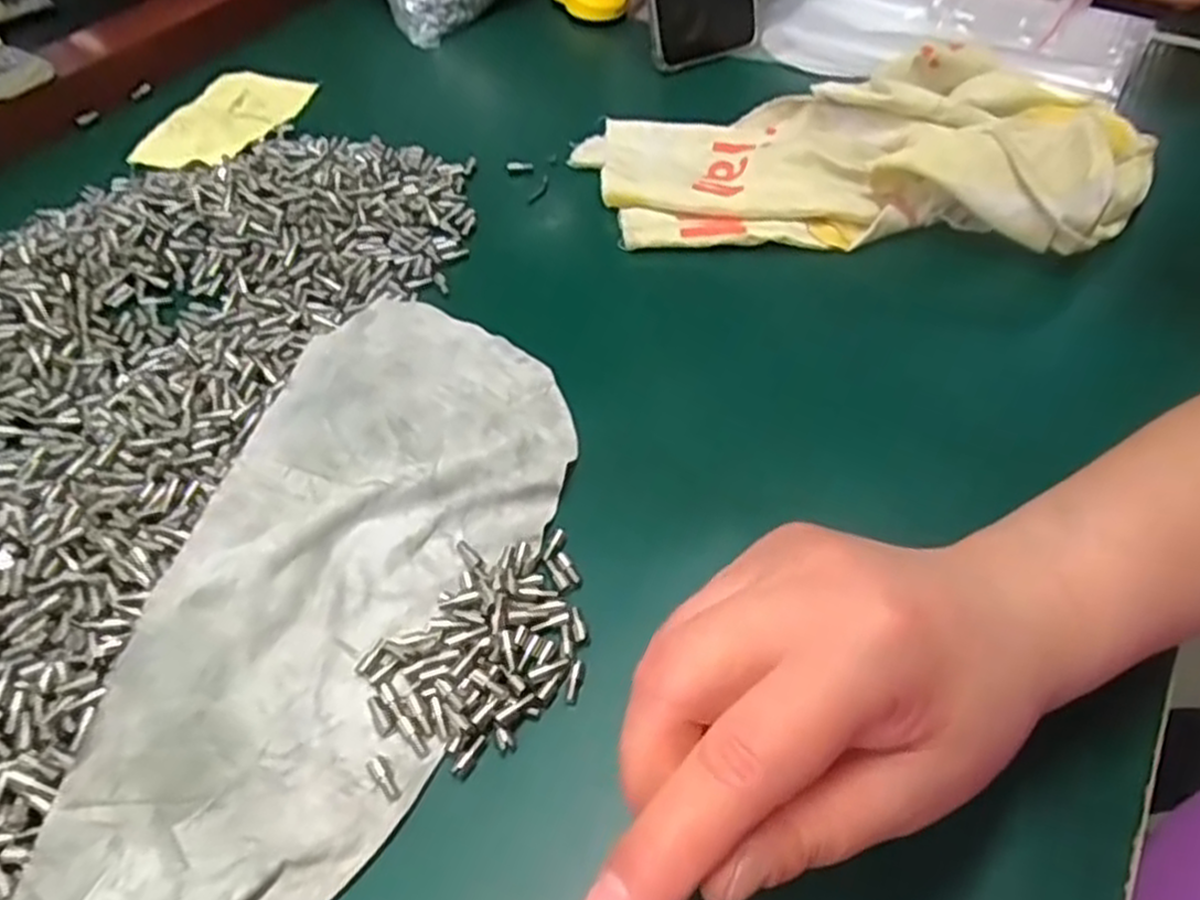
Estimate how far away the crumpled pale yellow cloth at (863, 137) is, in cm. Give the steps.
Edge pixels: (576, 145), (1157, 148)
Real size: about 31.5 cm
Size in the image = sqrt((1157 - 576)^2 + (148 - 145)^2) = 581 px
Focal length: about 830 px
Distance from the camera = focal length * real size / size in the image = 830 * 31.5 / 581 = 45.0 cm
